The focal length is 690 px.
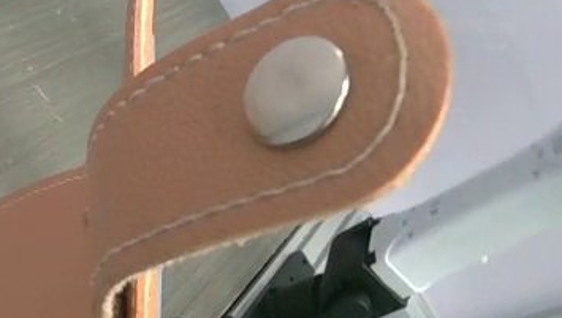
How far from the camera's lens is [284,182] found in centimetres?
9.0

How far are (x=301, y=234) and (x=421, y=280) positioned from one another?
23.1 centimetres

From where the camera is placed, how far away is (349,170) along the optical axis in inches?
3.39

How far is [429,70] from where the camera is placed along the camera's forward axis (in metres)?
0.082

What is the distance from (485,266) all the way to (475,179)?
401mm

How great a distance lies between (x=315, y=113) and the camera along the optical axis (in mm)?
88

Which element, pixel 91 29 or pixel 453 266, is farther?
pixel 91 29

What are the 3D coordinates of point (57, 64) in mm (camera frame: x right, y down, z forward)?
(-205, -89, 618)

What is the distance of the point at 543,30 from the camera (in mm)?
829

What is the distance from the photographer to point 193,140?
9.9cm

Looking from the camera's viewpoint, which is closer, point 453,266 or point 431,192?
point 453,266

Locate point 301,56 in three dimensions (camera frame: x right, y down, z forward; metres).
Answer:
(0.002, -0.013, 0.091)

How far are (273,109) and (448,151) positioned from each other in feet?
2.767

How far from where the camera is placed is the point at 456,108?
88.9cm

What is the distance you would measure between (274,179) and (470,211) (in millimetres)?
504

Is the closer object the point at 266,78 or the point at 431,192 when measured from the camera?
the point at 266,78

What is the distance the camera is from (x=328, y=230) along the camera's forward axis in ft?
2.868

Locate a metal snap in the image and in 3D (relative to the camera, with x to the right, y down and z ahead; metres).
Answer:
(269, 127), at (-0.002, -0.004, 0.092)
